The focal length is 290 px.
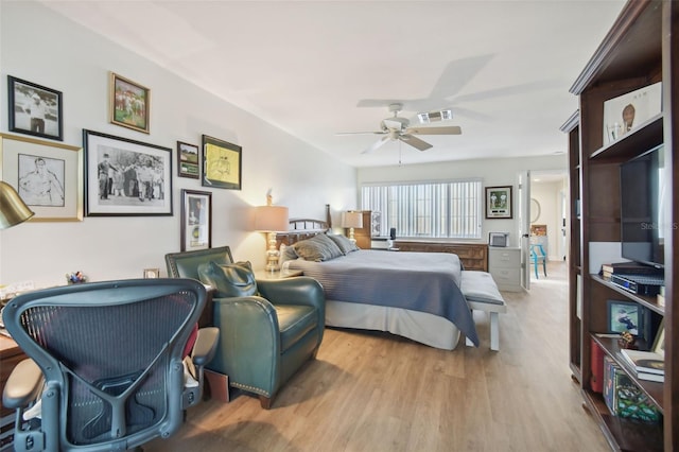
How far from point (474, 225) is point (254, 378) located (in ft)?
17.3

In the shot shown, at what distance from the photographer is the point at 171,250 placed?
7.91 ft

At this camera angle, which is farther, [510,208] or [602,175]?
[510,208]

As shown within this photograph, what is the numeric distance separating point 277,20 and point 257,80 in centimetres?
83

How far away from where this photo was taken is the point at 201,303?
108 centimetres

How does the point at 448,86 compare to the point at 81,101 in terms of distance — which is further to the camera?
the point at 448,86

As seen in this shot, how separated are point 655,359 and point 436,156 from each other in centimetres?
465

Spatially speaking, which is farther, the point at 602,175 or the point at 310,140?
the point at 310,140

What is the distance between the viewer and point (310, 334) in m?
2.33

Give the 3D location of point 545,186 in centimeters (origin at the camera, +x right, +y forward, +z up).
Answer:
(594, 835, 114)

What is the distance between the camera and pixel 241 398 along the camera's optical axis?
6.60 ft

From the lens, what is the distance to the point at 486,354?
8.74 ft

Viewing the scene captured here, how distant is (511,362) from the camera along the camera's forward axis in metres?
2.52

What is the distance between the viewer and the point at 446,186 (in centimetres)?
609

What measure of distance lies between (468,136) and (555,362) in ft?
9.80

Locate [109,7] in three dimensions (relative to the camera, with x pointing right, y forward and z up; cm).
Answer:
(-134, 169, 127)

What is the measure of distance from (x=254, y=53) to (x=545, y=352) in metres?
3.57

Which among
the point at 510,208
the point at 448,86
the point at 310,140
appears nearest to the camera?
the point at 448,86

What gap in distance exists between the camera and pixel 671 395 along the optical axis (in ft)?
3.30

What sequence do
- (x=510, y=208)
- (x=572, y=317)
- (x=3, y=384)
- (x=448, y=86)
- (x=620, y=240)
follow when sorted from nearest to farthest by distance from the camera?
1. (x=3, y=384)
2. (x=620, y=240)
3. (x=572, y=317)
4. (x=448, y=86)
5. (x=510, y=208)

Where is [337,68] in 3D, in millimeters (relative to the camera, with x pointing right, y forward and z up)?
(-13, 2312, 1255)

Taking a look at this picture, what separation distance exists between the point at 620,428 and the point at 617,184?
139 centimetres

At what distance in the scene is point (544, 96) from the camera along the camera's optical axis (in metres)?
2.84
